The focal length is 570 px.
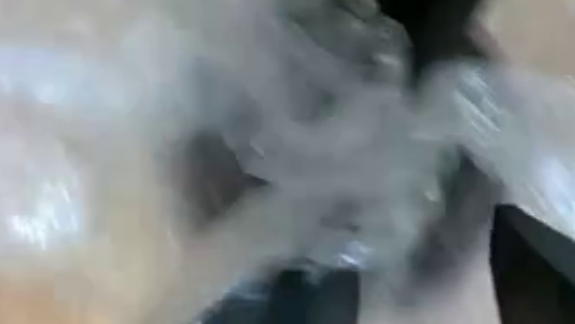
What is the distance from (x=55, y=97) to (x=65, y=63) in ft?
0.038

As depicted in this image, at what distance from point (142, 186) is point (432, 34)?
129 millimetres

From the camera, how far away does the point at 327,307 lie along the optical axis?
7.2cm

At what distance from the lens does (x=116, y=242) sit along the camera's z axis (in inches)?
8.37

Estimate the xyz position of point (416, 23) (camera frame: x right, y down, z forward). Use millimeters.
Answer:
(27, -29, 115)

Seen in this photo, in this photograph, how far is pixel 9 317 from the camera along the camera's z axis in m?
0.215

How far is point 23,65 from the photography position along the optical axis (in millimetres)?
202

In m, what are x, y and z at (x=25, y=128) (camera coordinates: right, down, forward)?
(-0.085, -0.011, 0.205)

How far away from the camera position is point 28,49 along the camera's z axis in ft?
0.670

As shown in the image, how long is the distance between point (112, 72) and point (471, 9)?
13.3 centimetres

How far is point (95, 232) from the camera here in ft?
0.694

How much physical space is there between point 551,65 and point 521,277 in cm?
16.8

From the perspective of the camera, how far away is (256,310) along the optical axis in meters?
0.067

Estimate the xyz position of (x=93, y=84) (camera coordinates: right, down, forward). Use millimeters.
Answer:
(-64, -26, 203)

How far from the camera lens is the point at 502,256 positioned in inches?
3.68

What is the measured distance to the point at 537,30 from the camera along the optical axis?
0.223 m

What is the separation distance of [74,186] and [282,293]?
0.509 ft

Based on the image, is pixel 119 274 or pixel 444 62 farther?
pixel 119 274

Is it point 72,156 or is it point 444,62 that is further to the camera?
point 72,156

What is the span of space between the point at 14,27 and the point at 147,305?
0.344ft
